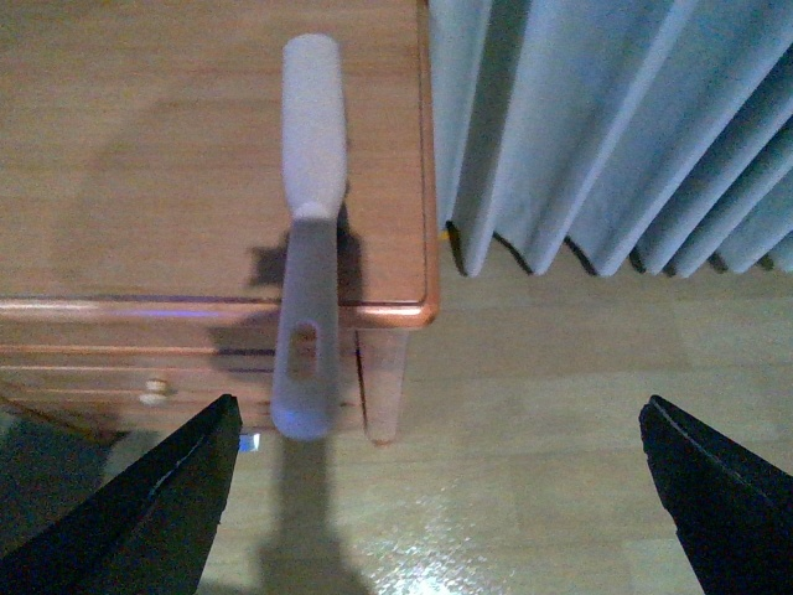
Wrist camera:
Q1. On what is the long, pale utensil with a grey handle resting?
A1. On a wooden tabletop

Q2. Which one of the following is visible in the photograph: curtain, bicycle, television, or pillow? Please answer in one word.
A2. Curtain

Q3. How far in front of the tool tip does the point at pixel (311, 211) sit along the approach axis, ignoring sideways offset?
A3. 17.5 cm.

Q4. Lateral shift needed to align the end effector with the point at pixel (311, 211)?
A4. Left: 5.3 cm.

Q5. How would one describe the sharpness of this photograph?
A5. Soft and slightly blurry

